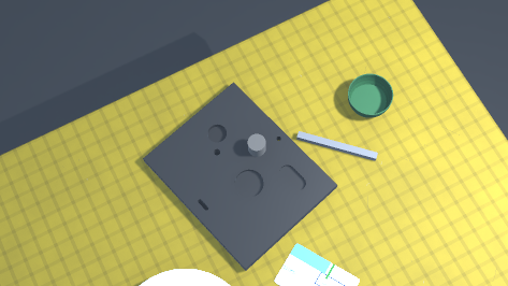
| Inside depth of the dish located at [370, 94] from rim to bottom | 1.9 cm |
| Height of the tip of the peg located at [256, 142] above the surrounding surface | 2.1 cm |
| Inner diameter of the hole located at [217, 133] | 2.4 cm |
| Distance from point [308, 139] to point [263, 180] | 7.8 cm |
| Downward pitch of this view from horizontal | 69° |
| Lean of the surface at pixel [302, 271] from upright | 90° |
